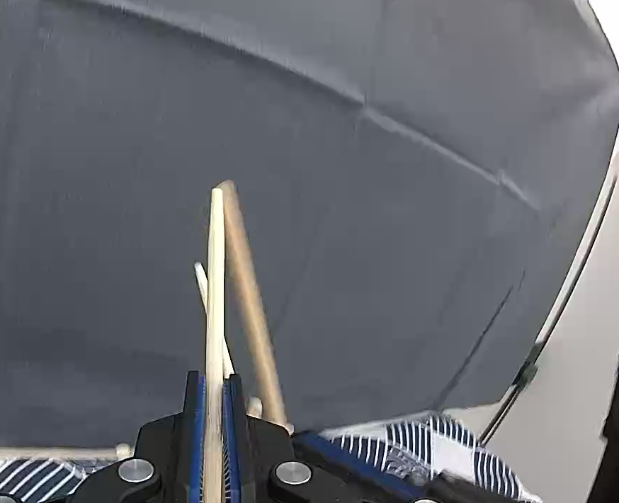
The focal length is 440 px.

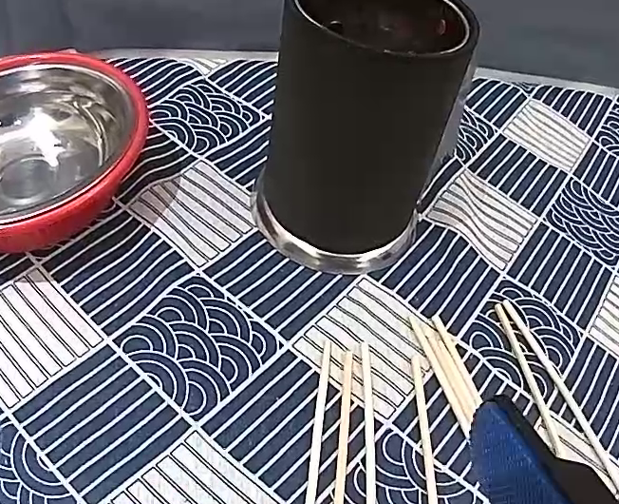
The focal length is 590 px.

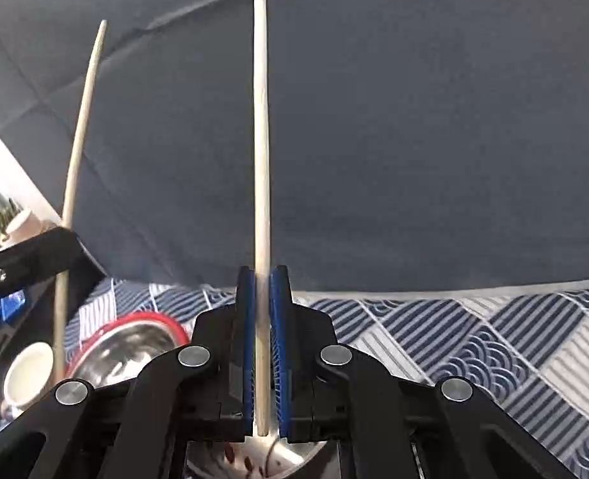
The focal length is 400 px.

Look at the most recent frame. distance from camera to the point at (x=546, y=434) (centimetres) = 23.9
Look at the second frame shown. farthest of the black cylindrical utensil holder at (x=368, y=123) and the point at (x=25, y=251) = point at (x=25, y=251)
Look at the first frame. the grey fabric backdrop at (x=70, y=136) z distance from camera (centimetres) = 19.2
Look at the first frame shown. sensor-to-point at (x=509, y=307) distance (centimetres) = 56.5
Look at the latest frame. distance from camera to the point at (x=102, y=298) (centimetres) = 58.4
